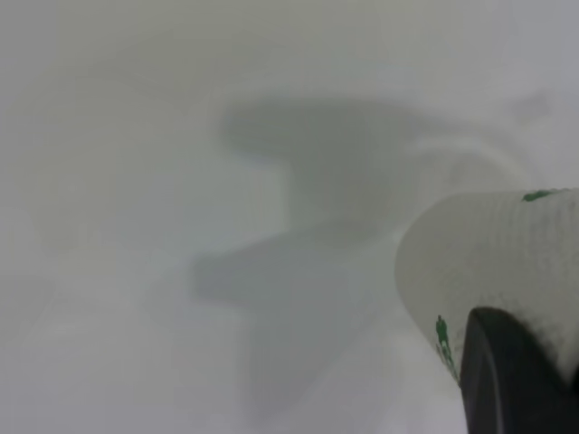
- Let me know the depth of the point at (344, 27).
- 29.4 cm
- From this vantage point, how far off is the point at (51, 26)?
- 30.5 cm
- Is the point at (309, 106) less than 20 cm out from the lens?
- nope
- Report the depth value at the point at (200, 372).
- 30.8 cm
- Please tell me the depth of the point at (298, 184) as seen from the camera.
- 29.8 cm
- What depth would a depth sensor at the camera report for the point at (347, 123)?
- 29.6 cm
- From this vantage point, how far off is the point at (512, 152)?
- 29.1 cm
